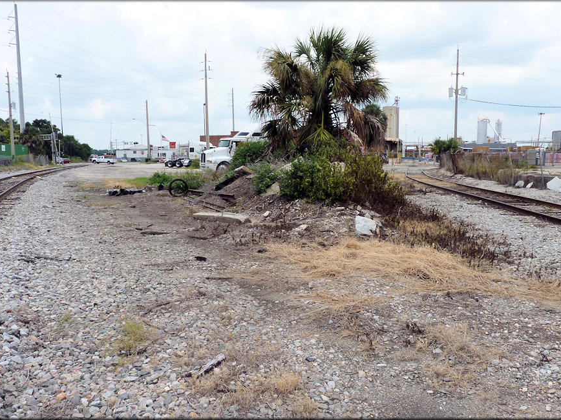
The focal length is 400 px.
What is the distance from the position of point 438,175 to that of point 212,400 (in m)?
27.4

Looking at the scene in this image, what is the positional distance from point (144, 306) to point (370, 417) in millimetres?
2798

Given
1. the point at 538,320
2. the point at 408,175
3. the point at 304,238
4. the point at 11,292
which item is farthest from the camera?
the point at 408,175

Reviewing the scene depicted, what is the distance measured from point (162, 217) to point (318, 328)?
7975 millimetres

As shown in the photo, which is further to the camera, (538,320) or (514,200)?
(514,200)

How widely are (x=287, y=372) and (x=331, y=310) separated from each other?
4.18 ft

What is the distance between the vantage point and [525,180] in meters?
16.9

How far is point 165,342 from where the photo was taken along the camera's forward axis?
3.69 metres

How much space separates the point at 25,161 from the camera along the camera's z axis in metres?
43.3

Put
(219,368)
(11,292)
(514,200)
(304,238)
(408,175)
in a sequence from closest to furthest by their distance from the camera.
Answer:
(219,368)
(11,292)
(304,238)
(514,200)
(408,175)

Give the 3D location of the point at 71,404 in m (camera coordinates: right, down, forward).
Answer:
(-1.47, 1.36, 2.82)

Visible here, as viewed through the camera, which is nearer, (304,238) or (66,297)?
(66,297)

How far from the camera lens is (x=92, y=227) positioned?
30.6 ft

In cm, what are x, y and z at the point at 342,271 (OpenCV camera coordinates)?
(88, 86, 564)

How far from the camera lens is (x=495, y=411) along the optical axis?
2.67 metres

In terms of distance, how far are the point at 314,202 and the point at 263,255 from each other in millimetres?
3336

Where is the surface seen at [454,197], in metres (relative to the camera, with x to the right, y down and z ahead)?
(6.28, -0.47, 14.42)

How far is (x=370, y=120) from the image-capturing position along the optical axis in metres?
13.2

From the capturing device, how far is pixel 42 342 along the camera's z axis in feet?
12.1

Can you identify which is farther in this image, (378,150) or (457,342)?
(378,150)

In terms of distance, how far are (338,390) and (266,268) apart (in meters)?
3.17

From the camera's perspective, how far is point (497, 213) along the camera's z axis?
10.4m

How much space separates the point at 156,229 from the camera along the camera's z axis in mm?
9225
